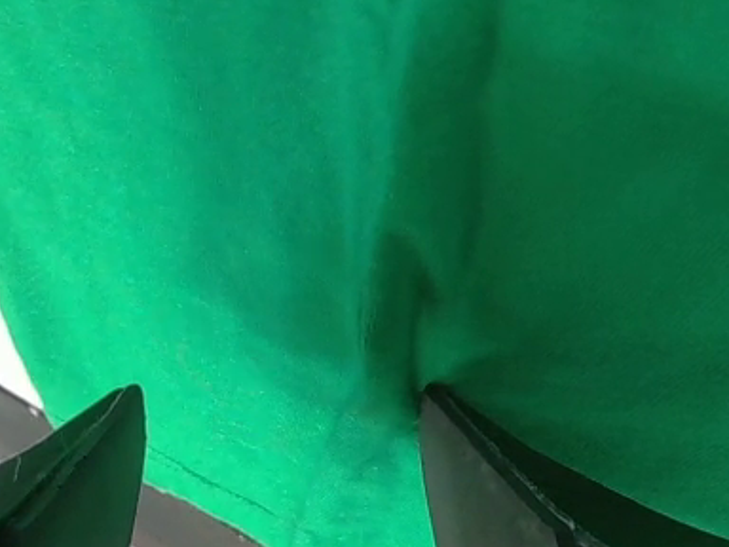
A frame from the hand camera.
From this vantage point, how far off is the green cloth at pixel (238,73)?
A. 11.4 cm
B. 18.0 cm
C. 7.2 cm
A.
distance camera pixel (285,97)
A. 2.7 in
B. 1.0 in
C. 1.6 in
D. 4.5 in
D.
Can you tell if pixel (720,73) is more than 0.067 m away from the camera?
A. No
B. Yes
B.
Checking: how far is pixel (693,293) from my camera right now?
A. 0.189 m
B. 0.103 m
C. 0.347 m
B.
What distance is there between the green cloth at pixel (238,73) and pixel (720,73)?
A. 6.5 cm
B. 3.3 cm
A.
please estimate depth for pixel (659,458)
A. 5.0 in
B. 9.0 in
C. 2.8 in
A.
